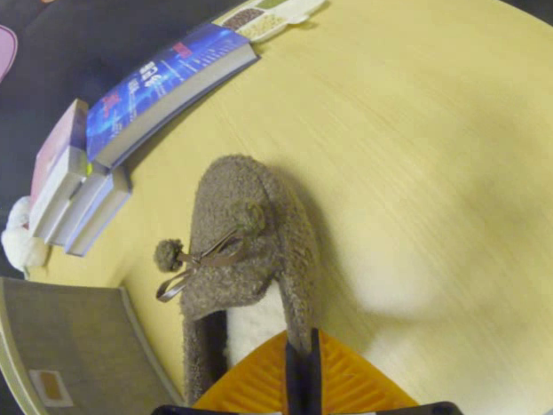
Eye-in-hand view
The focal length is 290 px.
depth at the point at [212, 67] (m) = 0.31
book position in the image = [167, 87]
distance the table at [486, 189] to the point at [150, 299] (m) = 0.34
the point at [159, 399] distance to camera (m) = 0.22
